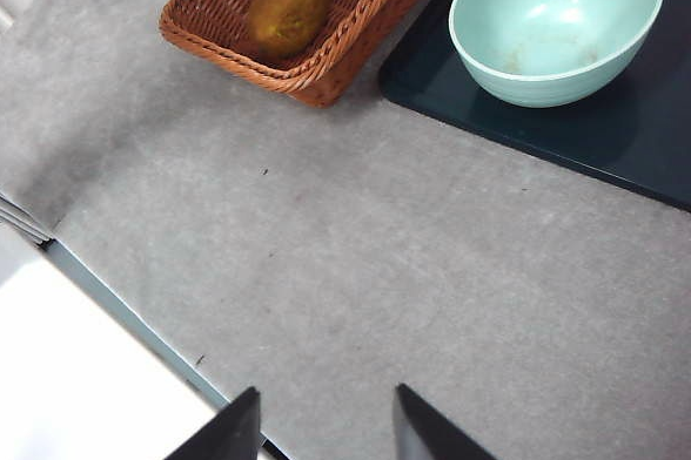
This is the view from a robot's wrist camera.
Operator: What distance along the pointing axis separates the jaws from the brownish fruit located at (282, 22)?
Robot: 36.4 cm
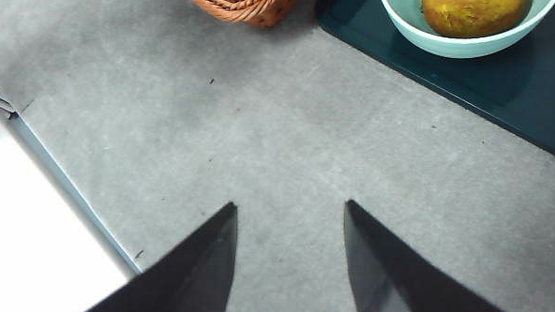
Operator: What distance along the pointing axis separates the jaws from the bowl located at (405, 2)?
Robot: 23.7 cm
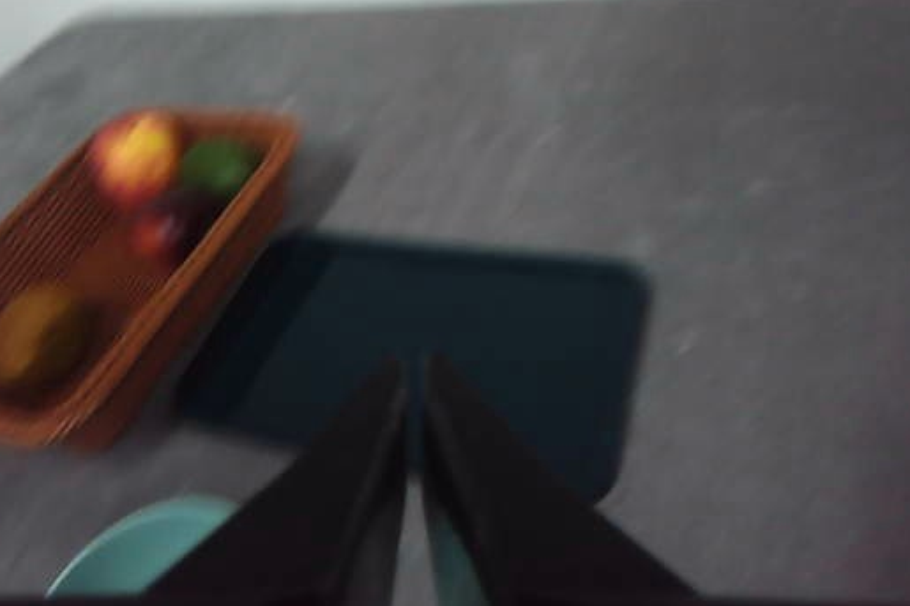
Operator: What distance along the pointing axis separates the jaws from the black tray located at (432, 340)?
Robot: 30.9 cm
